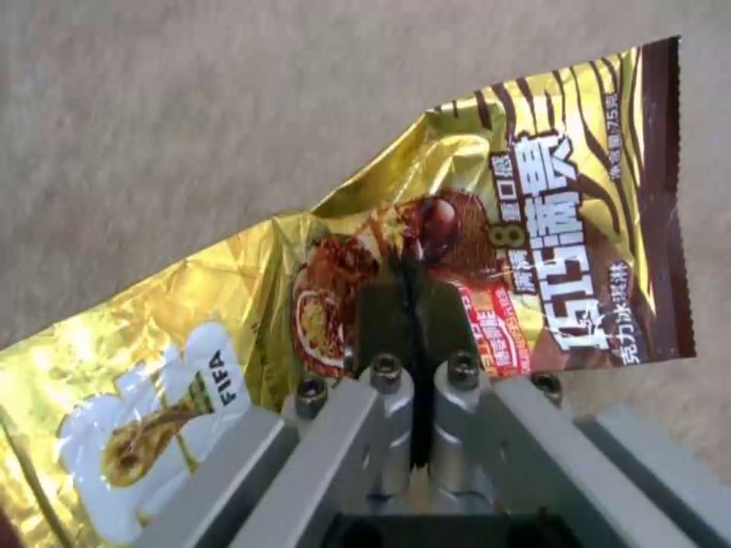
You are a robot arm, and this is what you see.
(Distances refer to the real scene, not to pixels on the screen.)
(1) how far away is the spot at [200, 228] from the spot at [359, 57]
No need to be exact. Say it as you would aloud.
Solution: eleven centimetres
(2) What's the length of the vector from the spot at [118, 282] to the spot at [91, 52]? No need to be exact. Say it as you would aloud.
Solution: nine centimetres
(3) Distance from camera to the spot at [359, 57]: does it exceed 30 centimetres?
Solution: no
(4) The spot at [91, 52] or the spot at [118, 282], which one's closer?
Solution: the spot at [118, 282]
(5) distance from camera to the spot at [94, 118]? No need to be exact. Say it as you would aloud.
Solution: fifteen centimetres
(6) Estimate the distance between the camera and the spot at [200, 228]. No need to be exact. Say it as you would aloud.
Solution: fourteen centimetres
